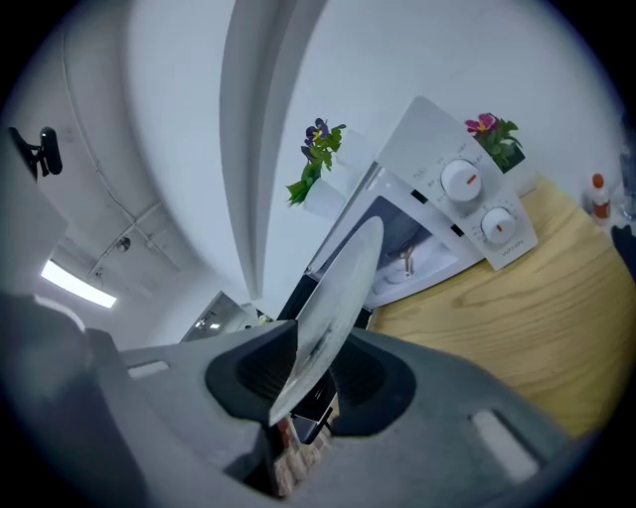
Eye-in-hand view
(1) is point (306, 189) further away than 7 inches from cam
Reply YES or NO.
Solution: YES
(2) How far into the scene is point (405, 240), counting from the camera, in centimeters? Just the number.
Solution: 39.7
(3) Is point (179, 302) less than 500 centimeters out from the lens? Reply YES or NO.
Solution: YES
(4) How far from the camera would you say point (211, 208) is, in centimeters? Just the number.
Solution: 77.2
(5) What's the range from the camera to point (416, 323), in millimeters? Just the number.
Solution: 268
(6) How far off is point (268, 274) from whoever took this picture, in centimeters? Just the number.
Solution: 152.1
